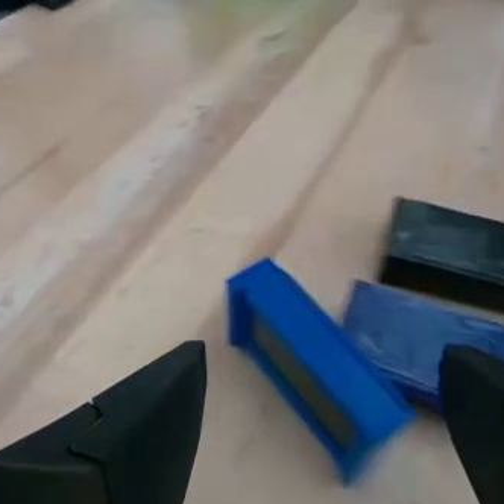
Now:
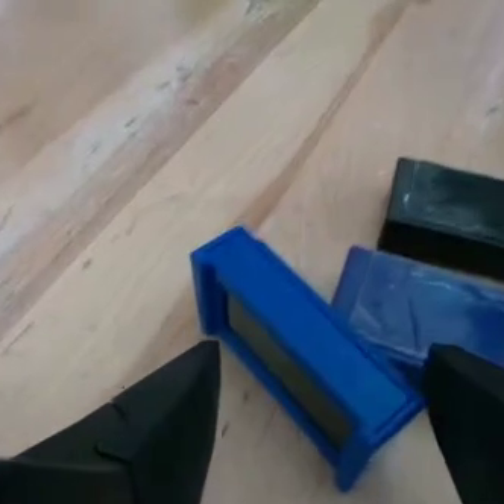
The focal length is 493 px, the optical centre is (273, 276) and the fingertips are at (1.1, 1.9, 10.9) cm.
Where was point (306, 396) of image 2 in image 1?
[320, 409]
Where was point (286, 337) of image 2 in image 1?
[304, 357]
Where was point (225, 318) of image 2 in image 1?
[252, 339]
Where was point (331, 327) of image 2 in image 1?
[343, 348]
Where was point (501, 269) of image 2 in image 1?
[485, 300]
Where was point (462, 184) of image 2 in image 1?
[451, 223]
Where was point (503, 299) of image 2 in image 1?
[485, 327]
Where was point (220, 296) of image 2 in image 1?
[248, 320]
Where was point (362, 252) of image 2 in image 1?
[366, 285]
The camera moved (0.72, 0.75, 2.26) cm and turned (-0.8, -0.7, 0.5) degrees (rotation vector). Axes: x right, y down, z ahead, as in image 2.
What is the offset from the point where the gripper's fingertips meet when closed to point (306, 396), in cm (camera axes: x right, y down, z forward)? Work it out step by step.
In image 1: (320, 409)
Lens distortion: small
Without the rotation = (320, 409) rotated by (0.8, 0.7, -0.5) degrees = (327, 401)
Parallax in x = 327 - 306 = 21 px
Pixels from centre = 327 - 273 = 54 px
Depth = (focal length * move right - pixels from centre * move ahead) / parallax = (493 * 0.72 - 54 * 2.26) / 21 = (354.96 - 122.04) / 21 = 232.92 / 21 = 11.1 cm
Right of the camera = (x - centre x) * depth / focal length = (306 - 273) * 11.1 / 493 = 0.7 cm
Down from the camera = (y - centre y) * depth / focal length = (396 - 276) * 11.1 / 493 = 2.7 cm
Offset = (right, down, depth) - fingertips = (0.7, 2.7, 11.1) - (1.1, 1.9, 10.9) = (-0.4, 0.8, 0.2) cm
Is that point where the fingertips would close? yes
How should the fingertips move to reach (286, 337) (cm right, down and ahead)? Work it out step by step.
In image 1: (304, 357)
Lens distortion: small
Without the rotation = (304, 357) rotated by (0.8, 0.7, -0.5) degrees = (311, 350)
Parallax in x = 311 - 286 = 25 px
Pixels from centre = 311 - 273 = 38 px
Depth = (focal length * move right - pixels from centre * move ahead) / parallax = (493 * 0.72 - 38 * 2.26) / 25 = (354.96 - 85.88) / 25 = 269.08 / 25 = 10.8 cm
Right of the camera = (x - centre x) * depth / focal length = (286 - 273) * 10.8 / 493 = 0.3 cm
Down from the camera = (y - centre y) * depth / focal length = (337 - 276) * 10.8 / 493 = 1.3 cm
Offset = (right, down, depth) - fingertips = (0.3, 1.3, 10.8) - (1.1, 1.9, 10.9) = (-0.8, -0.6, -0.1) cm
Is that point where the fingertips would close? yes
